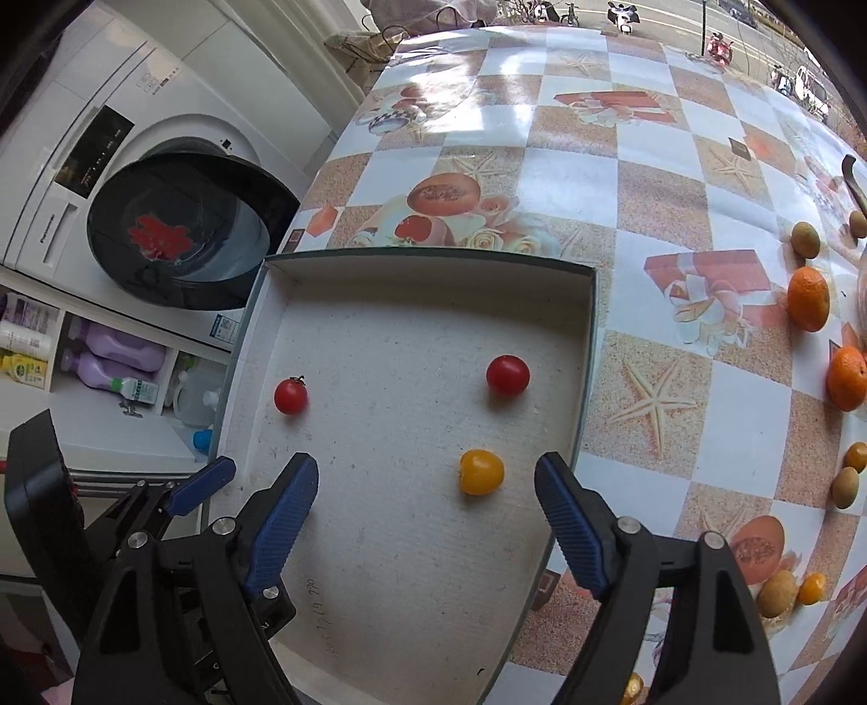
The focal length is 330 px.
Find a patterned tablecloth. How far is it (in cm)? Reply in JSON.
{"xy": [569, 162], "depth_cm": 17.6}
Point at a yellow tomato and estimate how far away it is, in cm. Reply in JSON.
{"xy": [481, 472], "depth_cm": 14.1}
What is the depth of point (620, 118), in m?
0.167
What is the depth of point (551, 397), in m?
0.153
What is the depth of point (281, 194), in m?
0.426
